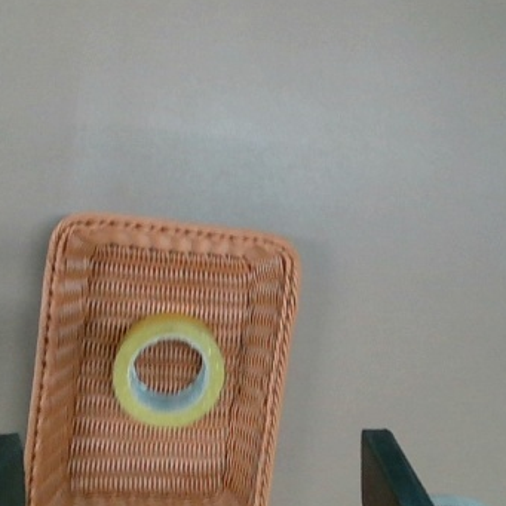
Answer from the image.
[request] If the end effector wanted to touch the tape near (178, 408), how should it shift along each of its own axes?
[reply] Left 3.8cm / down 16.9cm / forward 40.6cm
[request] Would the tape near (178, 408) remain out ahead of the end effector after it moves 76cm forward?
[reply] No
